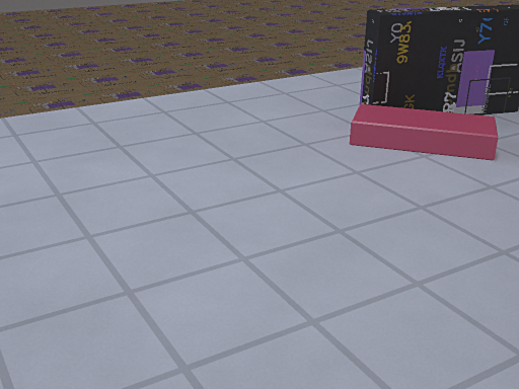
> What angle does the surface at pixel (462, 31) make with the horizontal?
90°
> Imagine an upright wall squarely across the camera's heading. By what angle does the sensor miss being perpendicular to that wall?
65°
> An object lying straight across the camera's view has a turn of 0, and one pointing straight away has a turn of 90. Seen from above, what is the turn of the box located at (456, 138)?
16°
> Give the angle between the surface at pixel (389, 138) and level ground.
90°
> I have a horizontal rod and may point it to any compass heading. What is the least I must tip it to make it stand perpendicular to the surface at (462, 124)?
90°
